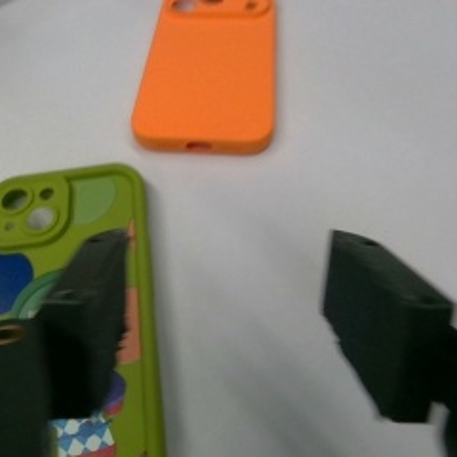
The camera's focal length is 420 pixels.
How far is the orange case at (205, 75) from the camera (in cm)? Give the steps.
Physical size ≈ 7.4 cm
Edge pixels: (144, 75), (275, 77)
Size in pixels = √((275 − 144)² + (77 − 75)²) = 131 px
Distance = focal length × physical size / size in pixels = 420 × 7.4 / 131 = 23.7 cm
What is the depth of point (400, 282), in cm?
7.5
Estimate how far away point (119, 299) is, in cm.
9.1
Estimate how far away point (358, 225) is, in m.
0.19
